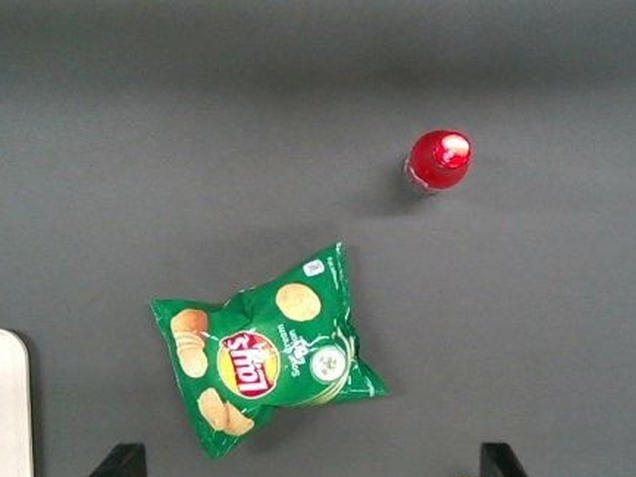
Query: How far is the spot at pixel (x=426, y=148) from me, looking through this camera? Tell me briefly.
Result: Somewhere near 46.7 cm.
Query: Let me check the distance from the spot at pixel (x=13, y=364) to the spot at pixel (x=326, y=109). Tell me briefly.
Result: 40.8 cm
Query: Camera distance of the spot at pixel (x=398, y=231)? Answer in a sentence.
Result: The spot at pixel (x=398, y=231) sits about 58.1 cm away.
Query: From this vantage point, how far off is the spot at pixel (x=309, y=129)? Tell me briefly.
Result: 58.7 cm.
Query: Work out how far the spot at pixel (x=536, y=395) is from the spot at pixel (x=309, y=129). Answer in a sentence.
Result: My estimate is 35.4 cm.
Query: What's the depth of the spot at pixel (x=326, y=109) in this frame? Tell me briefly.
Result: Maybe 58.5 cm.
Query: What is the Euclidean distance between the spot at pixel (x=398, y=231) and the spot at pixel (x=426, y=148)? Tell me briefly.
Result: Around 13.1 cm.
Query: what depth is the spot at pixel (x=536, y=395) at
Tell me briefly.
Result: 57.9 cm, roughly.
